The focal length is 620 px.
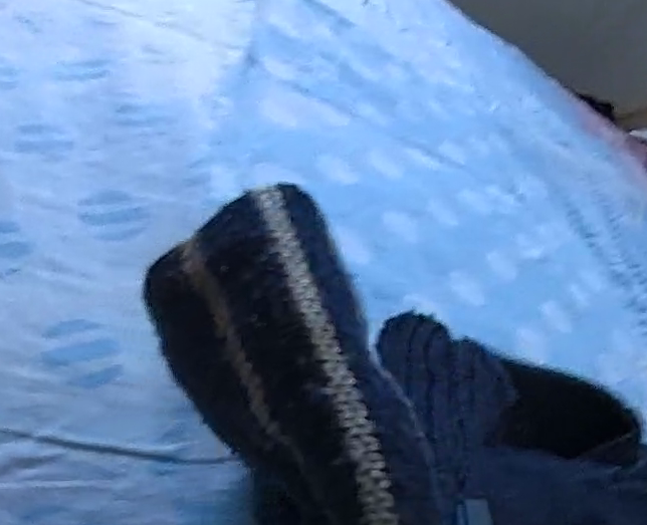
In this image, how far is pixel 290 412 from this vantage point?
0.11 m

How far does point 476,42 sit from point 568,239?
571 mm

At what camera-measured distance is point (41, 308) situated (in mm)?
206

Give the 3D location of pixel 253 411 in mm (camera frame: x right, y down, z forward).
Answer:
(-14, 29, 118)

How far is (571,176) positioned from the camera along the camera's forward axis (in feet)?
2.34

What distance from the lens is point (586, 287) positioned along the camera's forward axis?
1.651 ft

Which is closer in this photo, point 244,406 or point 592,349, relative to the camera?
point 244,406

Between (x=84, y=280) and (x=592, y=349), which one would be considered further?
(x=592, y=349)

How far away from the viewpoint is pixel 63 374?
7.57 inches

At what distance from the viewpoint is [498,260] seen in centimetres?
43.7

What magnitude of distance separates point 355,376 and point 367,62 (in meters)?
0.51

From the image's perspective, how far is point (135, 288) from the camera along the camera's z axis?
9.26 inches

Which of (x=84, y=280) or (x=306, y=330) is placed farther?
(x=84, y=280)

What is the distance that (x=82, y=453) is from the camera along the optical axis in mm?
176

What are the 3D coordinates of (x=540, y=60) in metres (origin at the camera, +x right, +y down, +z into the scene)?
(0.746, -0.750, 2.039)

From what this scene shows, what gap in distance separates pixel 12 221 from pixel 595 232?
0.57 m

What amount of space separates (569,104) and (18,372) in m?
1.12

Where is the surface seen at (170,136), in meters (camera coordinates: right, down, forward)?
(-0.083, -0.069, 0.319)

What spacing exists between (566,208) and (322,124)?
323 mm

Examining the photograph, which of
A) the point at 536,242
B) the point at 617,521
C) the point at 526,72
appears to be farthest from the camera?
the point at 526,72

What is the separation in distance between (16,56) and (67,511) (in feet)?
0.81

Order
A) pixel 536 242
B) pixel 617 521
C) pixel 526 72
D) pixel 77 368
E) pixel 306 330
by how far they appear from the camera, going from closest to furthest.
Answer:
1. pixel 306 330
2. pixel 77 368
3. pixel 617 521
4. pixel 536 242
5. pixel 526 72

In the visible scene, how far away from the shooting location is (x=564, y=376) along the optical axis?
30.6 cm
